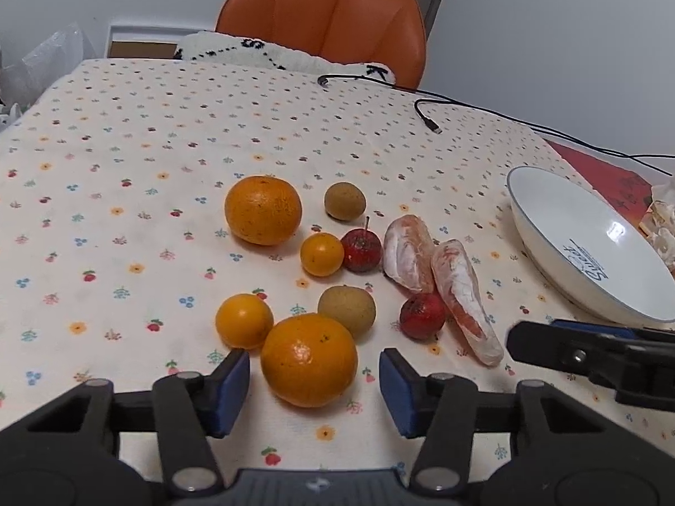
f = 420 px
In the camera image, which way does the gripper travel when it goes straight from the red fruit near <424, 313> over to the large orange near <309, 356>: right or left?
left
Which half of the frame is the better place to drop a tool that must not touch the part of the white plate near <573, 235>, left or right?
left
If only the left half of the picture were blacked out, would the white plate near <573, 235> be mostly blacked out too?
no
Suppose the red fruit near <424, 313> and the large orange near <309, 356> switched positions. On which side of the large orange near <309, 356> would the red fruit near <424, 313> then be, left or right?
left
